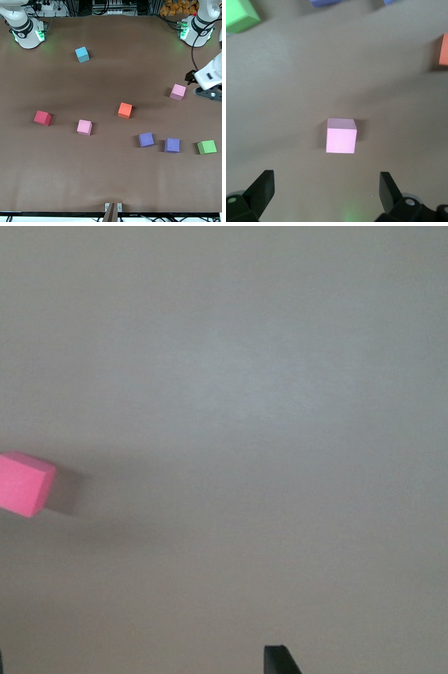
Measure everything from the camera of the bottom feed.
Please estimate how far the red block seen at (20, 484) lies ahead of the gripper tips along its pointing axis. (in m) 0.375 m
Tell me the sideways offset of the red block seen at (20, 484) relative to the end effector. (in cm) Left by 15.9 cm
